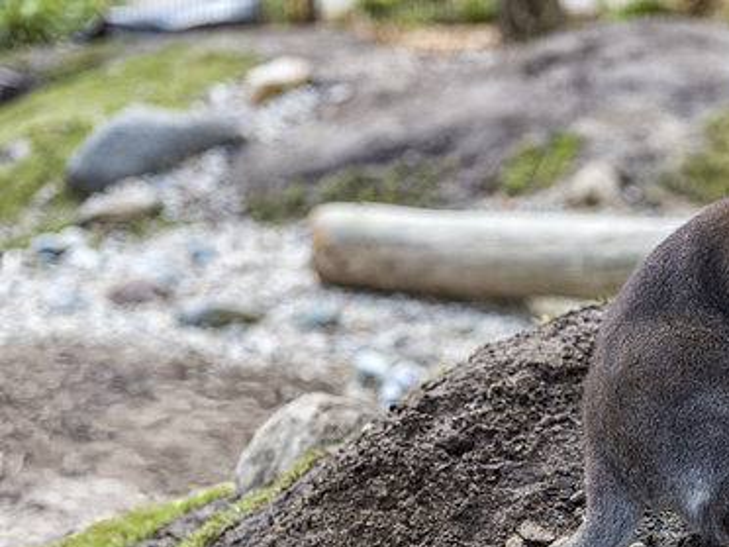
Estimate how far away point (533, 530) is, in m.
5.289
